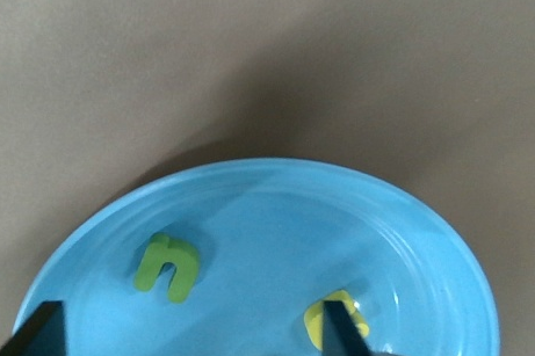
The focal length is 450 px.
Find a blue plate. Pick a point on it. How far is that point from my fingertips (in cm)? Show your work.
Where the fingertips would meet: at (194, 311), depth ≈ 16.4 cm
Blue plate: at (287, 232), depth ≈ 18.0 cm
Forward = object depth - fingertip depth = 18.0 - 16.4 = 1.6 cm
Right of the fingertips ≈ 3.6 cm
Down from the fingertips ≈ -2.6 cm
Straight-line distance = √(forward² + right² + down²) = √(1.6² + 3.6² + (-2.6)²) = 4.7 cm
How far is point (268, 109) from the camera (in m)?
0.17
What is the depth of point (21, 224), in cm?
18.0
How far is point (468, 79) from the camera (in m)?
0.17
